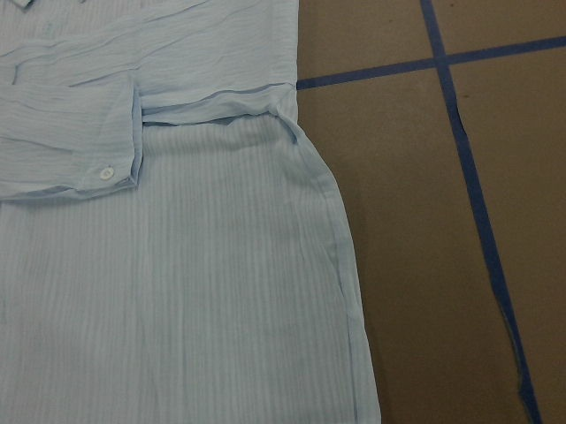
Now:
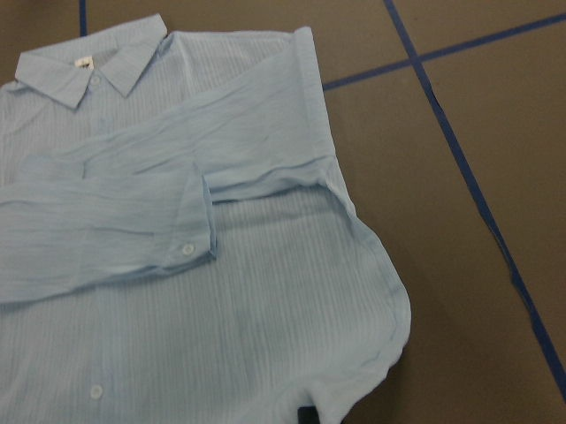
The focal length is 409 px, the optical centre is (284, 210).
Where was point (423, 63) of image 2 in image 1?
[450, 65]
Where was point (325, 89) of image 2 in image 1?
[318, 85]
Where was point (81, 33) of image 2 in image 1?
out of view
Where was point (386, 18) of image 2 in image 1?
[414, 1]
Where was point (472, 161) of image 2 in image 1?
[494, 212]
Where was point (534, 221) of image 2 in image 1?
out of view
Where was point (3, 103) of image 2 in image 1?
out of view
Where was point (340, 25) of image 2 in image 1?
[353, 2]
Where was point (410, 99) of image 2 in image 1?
[426, 113]
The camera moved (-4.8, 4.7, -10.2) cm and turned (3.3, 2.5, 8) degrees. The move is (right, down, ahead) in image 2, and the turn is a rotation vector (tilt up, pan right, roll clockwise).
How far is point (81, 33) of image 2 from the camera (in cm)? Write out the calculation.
Match in image 1: out of view, so can't triangulate
Estimated depth ~ 56.5 cm
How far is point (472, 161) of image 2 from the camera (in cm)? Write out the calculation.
Match in image 1: (494, 212)
Lens distortion: small
With the camera's turn undone = (494, 212) rotated by (-3.3, -2.5, -8) degrees = (472, 208)
Parallax in y = 208 - 161 = 47 px
Pixels from centre = 208 - 210 = -2 px
Depth = (focal length * move down - pixels from centre * move ahead) / parallax = (409 * 4.7 - (-2) * (-10.2)) / 47 = (1922.3 - 20.4) / 47 = 1901.9 / 47 = 40.5 cm
